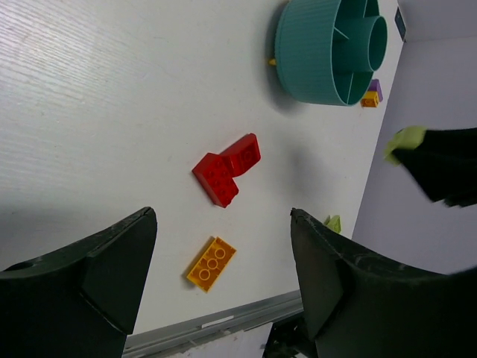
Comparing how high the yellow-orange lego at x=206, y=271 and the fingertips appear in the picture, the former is lower.
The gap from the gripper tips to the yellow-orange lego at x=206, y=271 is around 9.4 in.
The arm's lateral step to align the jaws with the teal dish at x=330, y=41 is 4.3 in right.
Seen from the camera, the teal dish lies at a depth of 12.5 in.
